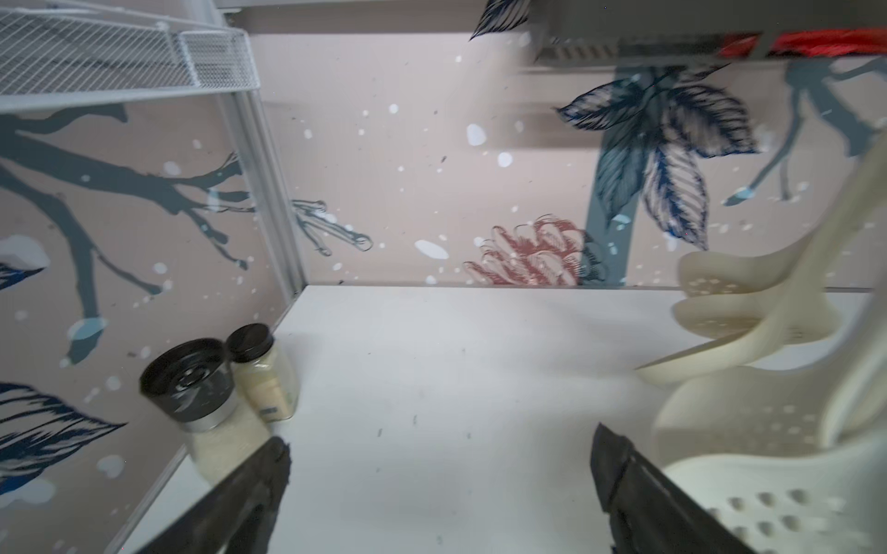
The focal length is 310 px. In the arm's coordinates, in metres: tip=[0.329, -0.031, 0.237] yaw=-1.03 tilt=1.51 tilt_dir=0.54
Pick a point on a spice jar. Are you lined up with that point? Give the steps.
Spice jar: at (266, 382)
Going straight down, the gripper lands: below the image
Offset right in the image ~ -0.188 m
Offset up in the image ~ 0.171 m
Image right, in the arm's axes = (cos(yaw), sin(yaw)) = (cos(-1.03), sin(-1.03)) = (0.515, -0.857)
Image up, in the arm's axes = (-sin(yaw), cos(yaw)) = (0.857, 0.515)
Move = offset right * image right + offset up * image up = -0.188 * (0.515, -0.857) + 0.171 * (0.857, 0.515) = (0.050, 0.249) m
Target = tip + move = (0.329, -0.031) + (0.050, 0.249) = (0.379, 0.218) m
Distance to move = sqrt(0.050**2 + 0.249**2) = 0.254 m
Lined up (within 0.02 m)? 0.254 >= 0.02, so no
